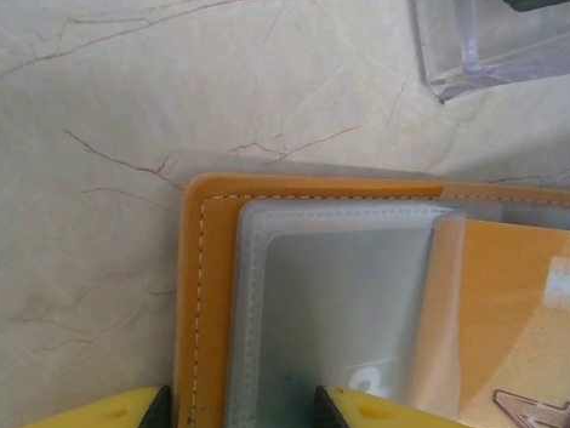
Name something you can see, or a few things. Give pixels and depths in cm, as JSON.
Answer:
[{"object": "credit card", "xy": [518, 315], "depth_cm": 10.2}]

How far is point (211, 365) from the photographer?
0.276ft

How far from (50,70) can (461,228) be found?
8.2 centimetres

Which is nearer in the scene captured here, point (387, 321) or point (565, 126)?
point (387, 321)

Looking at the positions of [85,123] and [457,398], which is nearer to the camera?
[85,123]

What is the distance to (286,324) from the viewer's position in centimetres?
8.6

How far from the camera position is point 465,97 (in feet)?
0.356

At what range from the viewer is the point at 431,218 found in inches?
3.86

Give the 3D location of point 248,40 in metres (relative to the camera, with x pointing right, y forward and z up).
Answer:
(-0.007, 0.085, 0.031)

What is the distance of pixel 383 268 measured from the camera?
0.094 m

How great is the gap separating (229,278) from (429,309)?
0.045 m

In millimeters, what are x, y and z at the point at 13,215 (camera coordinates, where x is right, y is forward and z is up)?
(-44, 73, 0)

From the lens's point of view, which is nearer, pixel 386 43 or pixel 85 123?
pixel 85 123

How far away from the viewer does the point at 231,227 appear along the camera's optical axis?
0.082 meters

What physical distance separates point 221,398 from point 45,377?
0.104ft

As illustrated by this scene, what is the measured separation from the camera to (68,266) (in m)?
0.078

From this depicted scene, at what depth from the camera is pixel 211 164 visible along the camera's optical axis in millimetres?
86

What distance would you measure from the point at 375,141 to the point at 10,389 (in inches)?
3.28
